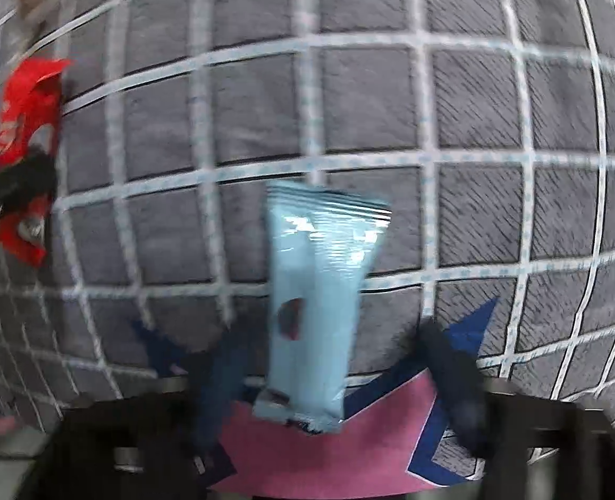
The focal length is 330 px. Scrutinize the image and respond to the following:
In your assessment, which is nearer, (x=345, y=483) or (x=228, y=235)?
(x=228, y=235)

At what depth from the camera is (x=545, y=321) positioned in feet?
0.424

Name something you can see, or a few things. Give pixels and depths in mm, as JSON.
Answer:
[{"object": "pink star", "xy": [332, 457], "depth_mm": 155}, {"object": "light blue snack packet", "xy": [316, 299], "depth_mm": 122}]

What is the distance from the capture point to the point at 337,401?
13.5 centimetres

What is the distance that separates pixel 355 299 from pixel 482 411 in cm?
6.5

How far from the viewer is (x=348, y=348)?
129mm

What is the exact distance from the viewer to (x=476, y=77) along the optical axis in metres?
0.097

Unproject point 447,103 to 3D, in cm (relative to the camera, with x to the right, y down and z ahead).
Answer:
(5.0, -5.3, 10.1)

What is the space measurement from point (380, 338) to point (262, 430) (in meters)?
0.081

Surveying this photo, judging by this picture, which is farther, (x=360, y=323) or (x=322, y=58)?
(x=360, y=323)

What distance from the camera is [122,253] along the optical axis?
0.122 m

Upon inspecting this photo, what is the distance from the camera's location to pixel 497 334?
0.430ft

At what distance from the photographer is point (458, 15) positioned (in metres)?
0.090

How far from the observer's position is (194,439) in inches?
2.56

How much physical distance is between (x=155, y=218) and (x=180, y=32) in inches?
2.85

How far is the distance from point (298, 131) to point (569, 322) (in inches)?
6.51

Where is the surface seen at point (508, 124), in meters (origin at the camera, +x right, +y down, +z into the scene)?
(0.077, -0.048, 0.101)
